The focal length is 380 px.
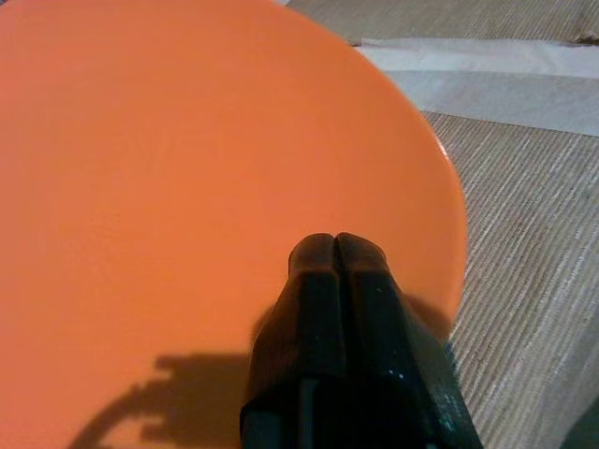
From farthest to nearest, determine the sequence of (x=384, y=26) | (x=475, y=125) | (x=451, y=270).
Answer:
(x=384, y=26)
(x=475, y=125)
(x=451, y=270)

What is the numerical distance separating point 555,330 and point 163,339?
0.380ft

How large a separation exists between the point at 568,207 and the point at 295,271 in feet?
0.348

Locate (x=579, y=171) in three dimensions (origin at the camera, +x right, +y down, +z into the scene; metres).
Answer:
(0.100, -0.019, 0.133)

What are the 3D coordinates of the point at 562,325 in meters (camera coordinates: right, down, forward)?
(0.079, 0.031, 0.112)

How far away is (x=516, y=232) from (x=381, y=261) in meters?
0.071

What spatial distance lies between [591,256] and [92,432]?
15.3 cm

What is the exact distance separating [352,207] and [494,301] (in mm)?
54

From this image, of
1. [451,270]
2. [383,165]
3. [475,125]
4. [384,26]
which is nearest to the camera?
[451,270]

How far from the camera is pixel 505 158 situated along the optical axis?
0.145 m

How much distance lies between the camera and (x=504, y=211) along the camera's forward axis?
132mm

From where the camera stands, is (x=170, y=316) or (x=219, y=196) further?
(x=219, y=196)

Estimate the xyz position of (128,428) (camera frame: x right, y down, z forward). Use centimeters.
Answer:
(-4.3, 5.1, 9.2)

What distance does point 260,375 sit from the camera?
6.4 cm

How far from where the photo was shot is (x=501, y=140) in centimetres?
15.1

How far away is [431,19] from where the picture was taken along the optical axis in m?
0.187

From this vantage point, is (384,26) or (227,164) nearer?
(227,164)

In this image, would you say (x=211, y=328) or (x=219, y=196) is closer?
(x=211, y=328)

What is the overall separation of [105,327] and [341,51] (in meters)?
0.127

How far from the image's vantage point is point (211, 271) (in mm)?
115

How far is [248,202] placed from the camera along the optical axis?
128 millimetres

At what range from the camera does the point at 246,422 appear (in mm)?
62

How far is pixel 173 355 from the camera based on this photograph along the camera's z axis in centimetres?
10.2
